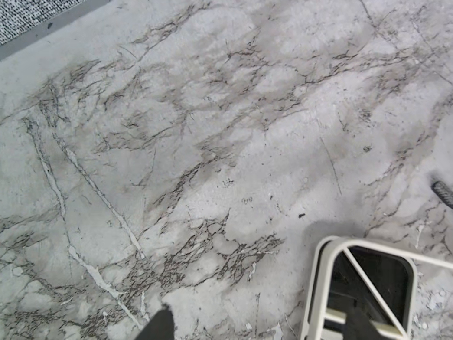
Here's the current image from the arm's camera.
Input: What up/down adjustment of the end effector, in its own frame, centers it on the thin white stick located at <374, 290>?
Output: Down: 4.2 inches
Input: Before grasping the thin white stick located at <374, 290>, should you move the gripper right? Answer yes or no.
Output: Yes
